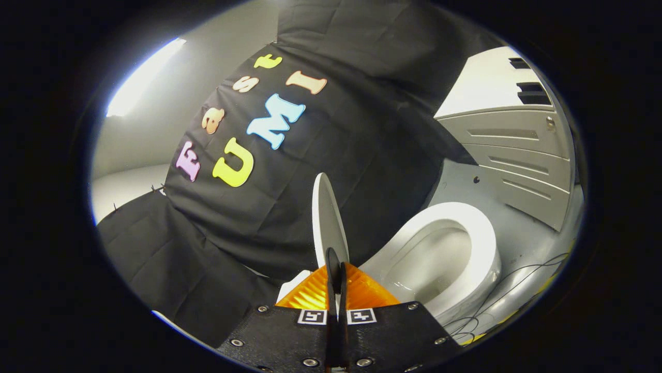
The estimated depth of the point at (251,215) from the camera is 102 cm.
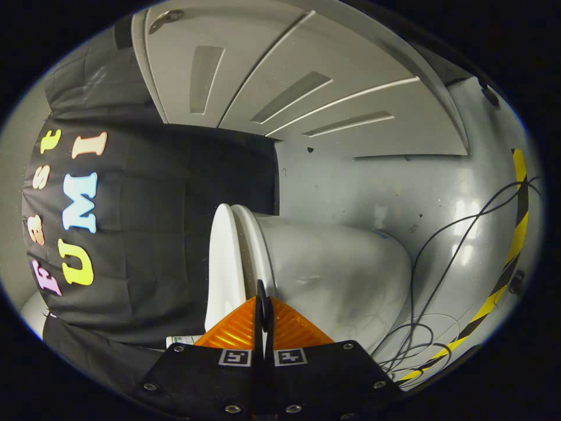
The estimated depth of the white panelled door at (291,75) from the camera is 17 cm.
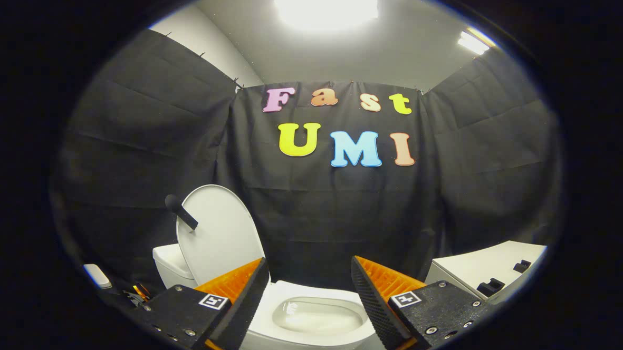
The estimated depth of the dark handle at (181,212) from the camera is 30 cm.
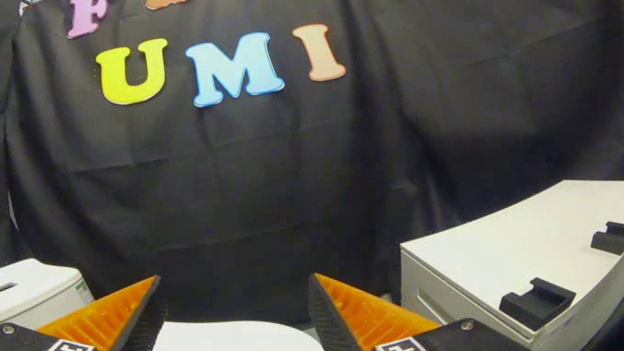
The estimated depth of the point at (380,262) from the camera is 130 cm.
